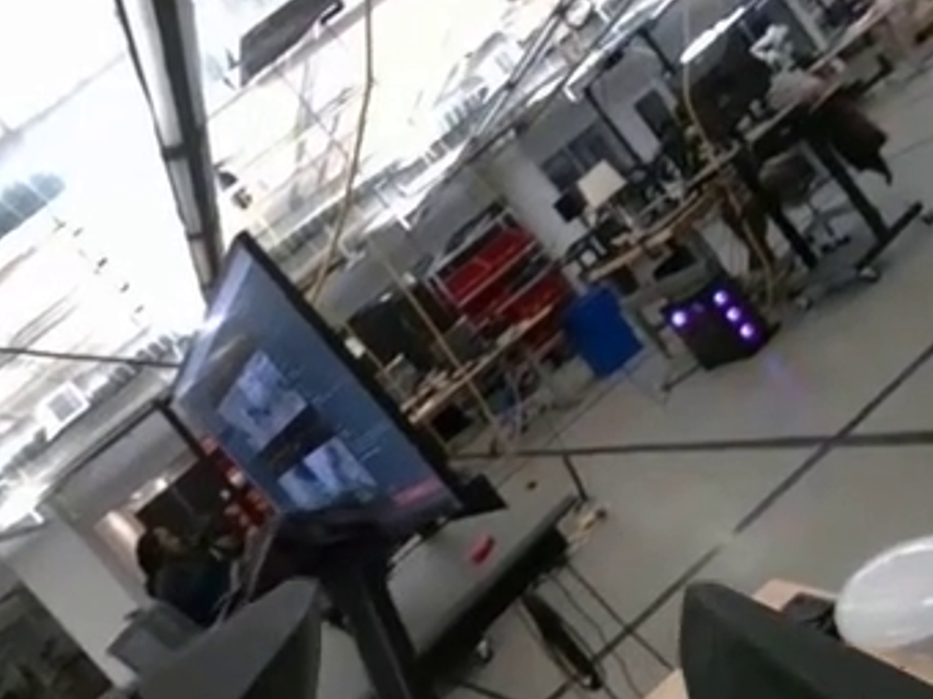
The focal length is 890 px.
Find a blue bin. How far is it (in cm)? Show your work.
Pixel: (596, 327)
Opposite edges: (582, 296), (619, 370)
Span in the image = sqrt((619 - 582)^2 + (370 - 296)^2) = 83 px
Real span: about 50.3 cm
Distance from the camera = focal length * real span / span in the image = 890 * 50.3 / 83 = 539.4 cm
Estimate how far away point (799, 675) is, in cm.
7.8
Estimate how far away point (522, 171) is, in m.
5.13
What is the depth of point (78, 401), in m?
4.80
